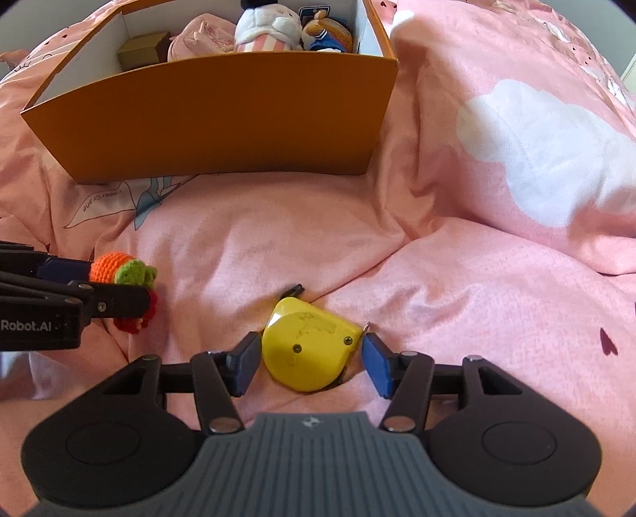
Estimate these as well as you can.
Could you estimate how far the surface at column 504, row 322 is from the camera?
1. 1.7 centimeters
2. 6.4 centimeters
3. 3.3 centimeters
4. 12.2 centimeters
4. 12.2 centimeters
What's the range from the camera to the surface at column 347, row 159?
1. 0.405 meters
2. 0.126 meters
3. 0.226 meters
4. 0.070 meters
3. 0.226 meters
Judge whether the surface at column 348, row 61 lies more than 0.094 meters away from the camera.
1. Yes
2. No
1. Yes
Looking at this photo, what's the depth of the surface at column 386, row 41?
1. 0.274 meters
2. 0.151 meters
2. 0.151 meters
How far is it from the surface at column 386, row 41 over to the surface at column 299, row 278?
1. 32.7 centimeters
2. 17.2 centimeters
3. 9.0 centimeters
2. 17.2 centimeters
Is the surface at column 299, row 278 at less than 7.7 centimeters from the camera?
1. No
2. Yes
1. No
